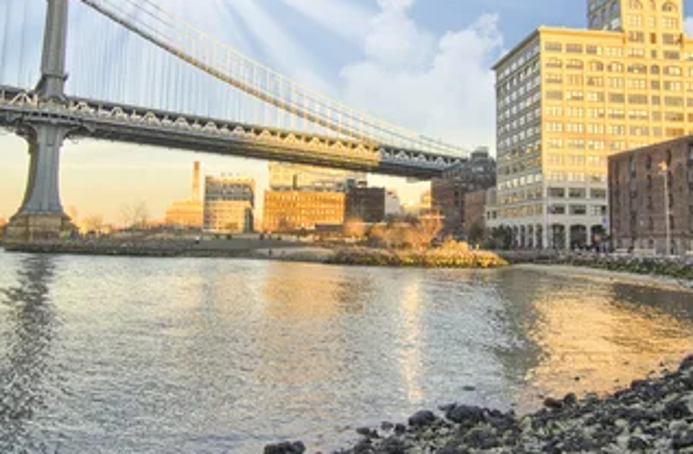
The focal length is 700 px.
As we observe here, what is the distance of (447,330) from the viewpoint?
96.8 ft

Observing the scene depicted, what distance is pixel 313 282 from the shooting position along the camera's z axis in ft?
194

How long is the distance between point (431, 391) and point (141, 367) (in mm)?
8923

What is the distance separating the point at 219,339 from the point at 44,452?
45.0ft

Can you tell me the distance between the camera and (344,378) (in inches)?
783

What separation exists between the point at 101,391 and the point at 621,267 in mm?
63886

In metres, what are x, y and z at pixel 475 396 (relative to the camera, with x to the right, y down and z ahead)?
(3.19, 4.09, 17.46)

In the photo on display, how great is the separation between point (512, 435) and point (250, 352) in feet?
42.2

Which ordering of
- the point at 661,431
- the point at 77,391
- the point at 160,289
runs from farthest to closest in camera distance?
the point at 160,289, the point at 77,391, the point at 661,431

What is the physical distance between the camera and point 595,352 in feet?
76.1

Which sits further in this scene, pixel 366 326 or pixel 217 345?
pixel 366 326

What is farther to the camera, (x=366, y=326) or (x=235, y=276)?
(x=235, y=276)

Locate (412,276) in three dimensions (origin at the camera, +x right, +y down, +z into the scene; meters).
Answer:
(6.67, 4.78, 70.53)

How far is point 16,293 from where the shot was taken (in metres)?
45.6

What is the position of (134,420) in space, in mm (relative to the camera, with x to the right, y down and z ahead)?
(-4470, 4060, 15770)

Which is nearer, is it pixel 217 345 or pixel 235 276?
pixel 217 345

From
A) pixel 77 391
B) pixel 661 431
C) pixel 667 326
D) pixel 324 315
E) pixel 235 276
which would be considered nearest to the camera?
pixel 661 431

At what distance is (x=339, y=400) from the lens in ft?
56.8

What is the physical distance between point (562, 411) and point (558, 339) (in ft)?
40.6

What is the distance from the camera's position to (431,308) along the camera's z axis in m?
38.4

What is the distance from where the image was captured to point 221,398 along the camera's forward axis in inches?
696

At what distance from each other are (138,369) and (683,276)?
51.7m

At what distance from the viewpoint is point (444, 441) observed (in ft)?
42.2
